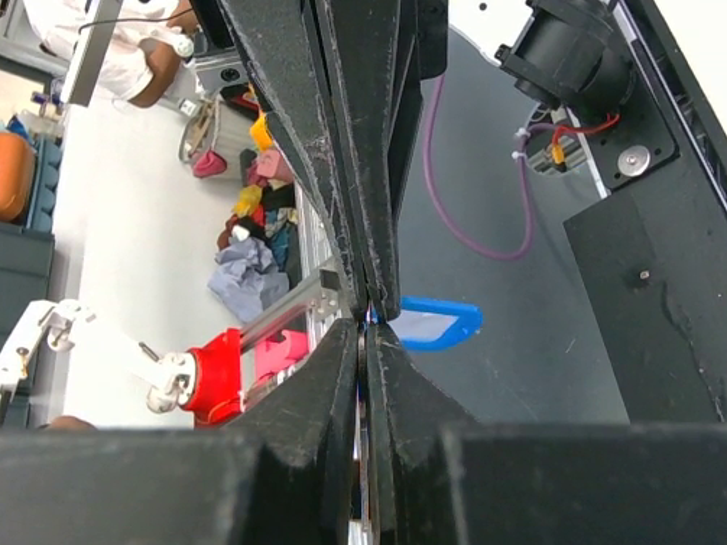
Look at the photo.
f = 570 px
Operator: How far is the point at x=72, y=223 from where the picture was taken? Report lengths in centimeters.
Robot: 245.4
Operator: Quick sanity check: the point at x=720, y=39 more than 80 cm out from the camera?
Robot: no
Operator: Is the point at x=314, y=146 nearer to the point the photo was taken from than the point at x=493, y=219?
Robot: yes
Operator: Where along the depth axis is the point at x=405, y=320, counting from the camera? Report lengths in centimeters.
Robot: 16.1
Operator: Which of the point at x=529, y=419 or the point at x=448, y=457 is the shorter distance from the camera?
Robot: point at x=448, y=457
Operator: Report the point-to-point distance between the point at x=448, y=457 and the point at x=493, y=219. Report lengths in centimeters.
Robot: 62.4
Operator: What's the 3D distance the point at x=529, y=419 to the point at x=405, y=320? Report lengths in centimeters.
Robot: 44.0
